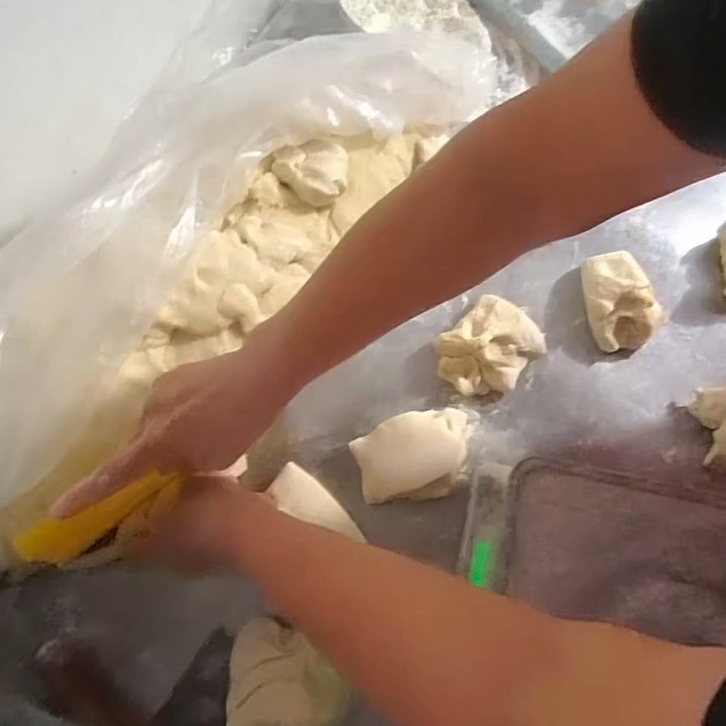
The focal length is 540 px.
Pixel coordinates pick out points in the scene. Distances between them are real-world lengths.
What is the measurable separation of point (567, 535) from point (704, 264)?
33.3cm

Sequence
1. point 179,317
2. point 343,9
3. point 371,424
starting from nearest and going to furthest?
point 179,317
point 371,424
point 343,9

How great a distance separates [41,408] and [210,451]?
148mm

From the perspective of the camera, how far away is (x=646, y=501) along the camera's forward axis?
345 millimetres

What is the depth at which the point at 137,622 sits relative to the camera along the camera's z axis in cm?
48.3

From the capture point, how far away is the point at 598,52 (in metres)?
0.243

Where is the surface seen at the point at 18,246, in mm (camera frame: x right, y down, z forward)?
(-259, -93, 430)

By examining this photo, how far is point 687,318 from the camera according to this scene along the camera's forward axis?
0.491m

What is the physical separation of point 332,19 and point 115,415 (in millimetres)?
553

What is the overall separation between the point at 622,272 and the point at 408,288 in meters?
0.268

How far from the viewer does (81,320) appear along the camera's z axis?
0.445m

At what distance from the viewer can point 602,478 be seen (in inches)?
13.83

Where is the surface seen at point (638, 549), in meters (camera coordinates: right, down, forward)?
(0.178, 0.117, 0.343)

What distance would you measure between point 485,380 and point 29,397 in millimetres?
362

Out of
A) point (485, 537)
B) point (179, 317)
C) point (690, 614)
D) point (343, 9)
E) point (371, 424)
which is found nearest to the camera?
point (690, 614)

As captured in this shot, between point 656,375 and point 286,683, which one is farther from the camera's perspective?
point 656,375

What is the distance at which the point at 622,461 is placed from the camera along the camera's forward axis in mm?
459

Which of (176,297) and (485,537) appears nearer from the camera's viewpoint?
(485,537)

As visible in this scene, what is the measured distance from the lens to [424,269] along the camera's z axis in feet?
1.031

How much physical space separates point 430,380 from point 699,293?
28.1 centimetres

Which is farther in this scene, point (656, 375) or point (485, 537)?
point (656, 375)

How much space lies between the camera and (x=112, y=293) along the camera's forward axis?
447 mm

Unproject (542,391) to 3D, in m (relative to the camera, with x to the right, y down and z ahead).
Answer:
(0.168, 0.024, 0.486)
